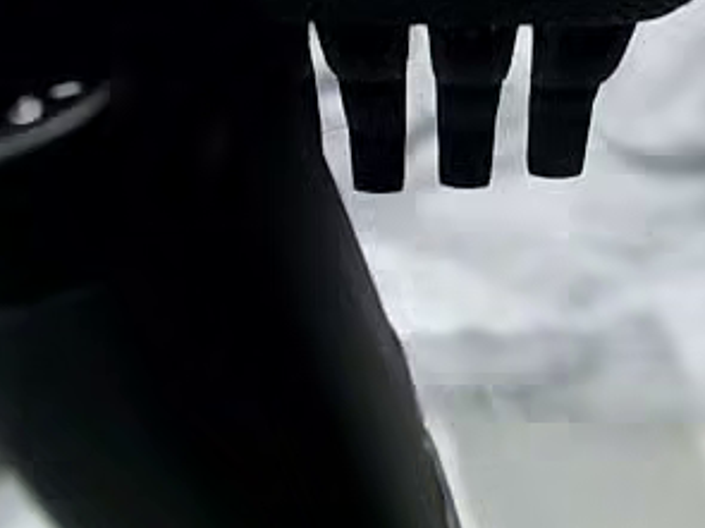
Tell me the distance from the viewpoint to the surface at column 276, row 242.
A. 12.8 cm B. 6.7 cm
B
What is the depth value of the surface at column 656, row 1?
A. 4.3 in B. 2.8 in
B
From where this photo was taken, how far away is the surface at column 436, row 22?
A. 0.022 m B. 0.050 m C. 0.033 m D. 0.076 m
D
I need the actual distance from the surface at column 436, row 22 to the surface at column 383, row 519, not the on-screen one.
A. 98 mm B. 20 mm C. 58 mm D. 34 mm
C
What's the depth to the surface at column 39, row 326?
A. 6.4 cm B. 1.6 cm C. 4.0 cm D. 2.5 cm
A
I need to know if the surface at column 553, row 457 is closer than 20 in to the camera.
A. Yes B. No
A
